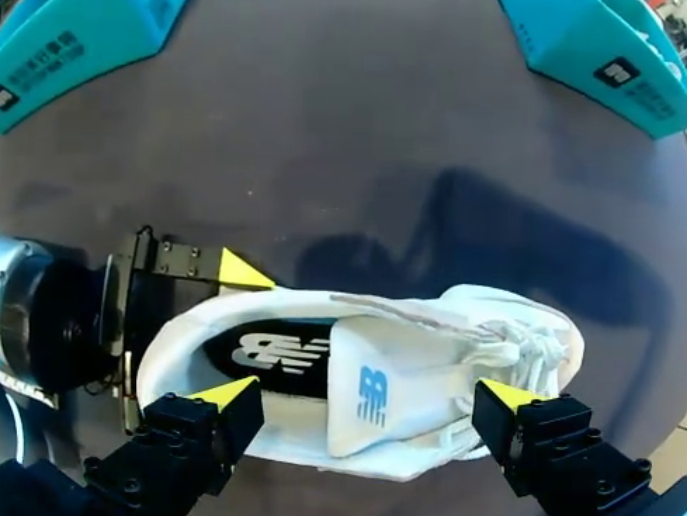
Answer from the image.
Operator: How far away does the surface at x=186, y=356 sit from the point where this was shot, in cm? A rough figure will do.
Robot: Depth: 10 cm.
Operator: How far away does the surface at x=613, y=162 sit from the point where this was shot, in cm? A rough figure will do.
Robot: Depth: 25 cm.
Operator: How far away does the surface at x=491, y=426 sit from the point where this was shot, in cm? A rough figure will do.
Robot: Depth: 8 cm.
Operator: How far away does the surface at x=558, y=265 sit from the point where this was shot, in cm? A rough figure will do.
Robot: Depth: 23 cm.
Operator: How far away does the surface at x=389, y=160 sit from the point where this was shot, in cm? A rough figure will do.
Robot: Depth: 22 cm.
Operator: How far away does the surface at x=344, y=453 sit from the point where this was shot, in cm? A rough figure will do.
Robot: Depth: 11 cm.
